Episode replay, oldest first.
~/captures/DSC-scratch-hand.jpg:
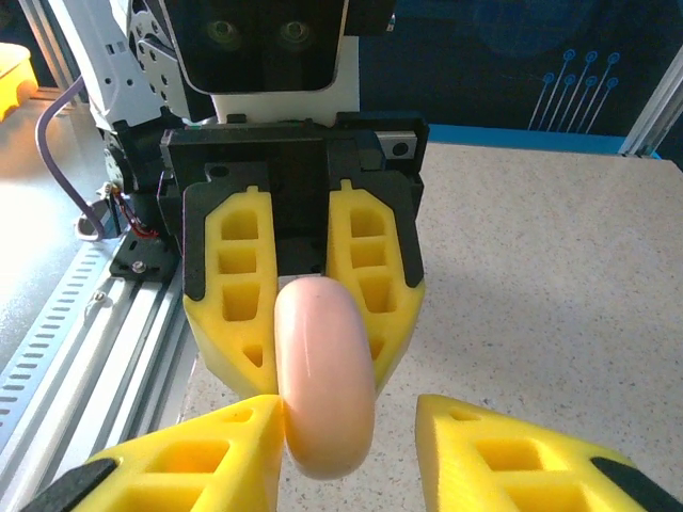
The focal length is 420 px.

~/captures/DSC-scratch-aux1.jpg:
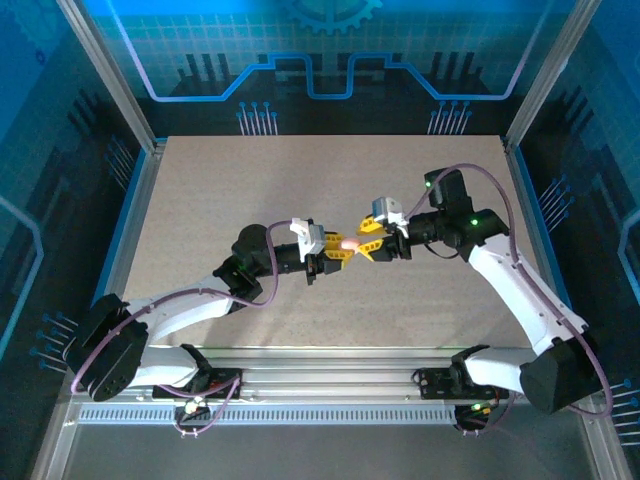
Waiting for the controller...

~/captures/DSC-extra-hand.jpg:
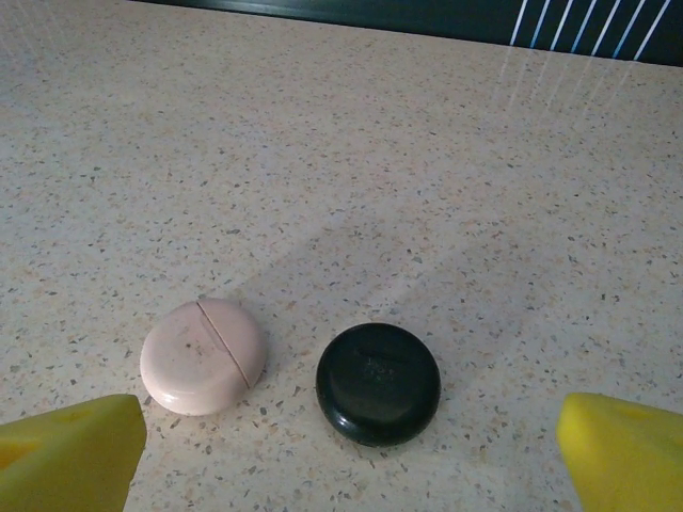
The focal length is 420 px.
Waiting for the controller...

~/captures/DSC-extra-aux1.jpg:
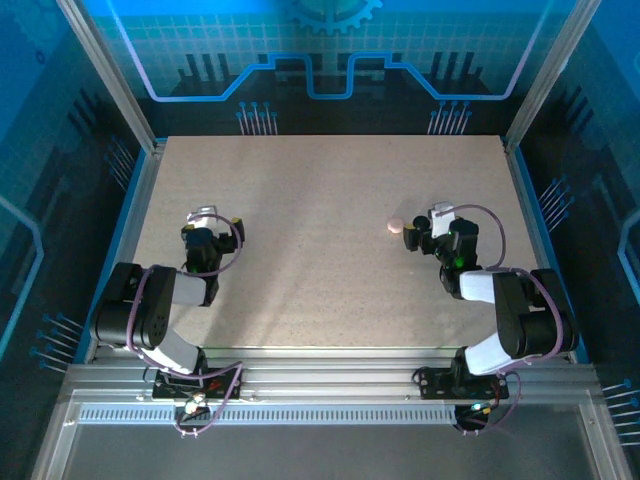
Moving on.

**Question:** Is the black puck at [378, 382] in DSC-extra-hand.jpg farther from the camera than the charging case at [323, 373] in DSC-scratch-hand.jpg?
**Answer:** yes

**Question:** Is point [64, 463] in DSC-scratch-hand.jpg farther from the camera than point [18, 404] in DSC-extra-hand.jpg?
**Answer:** yes

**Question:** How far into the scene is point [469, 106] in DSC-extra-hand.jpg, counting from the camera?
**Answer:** 320 mm

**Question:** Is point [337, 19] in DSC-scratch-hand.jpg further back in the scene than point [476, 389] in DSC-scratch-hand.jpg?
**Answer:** no

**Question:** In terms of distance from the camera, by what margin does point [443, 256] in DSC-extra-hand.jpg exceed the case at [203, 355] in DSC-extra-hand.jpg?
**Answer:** 62 mm

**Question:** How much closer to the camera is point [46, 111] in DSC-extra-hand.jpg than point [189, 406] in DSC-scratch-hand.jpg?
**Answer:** 66 mm

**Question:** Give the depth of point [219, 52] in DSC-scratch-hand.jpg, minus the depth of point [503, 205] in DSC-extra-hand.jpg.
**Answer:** -143 mm

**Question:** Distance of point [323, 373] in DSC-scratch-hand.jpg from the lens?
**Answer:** 90 mm

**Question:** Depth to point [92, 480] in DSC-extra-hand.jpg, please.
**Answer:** 77 mm

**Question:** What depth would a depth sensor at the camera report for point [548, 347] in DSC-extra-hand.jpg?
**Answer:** 191 mm

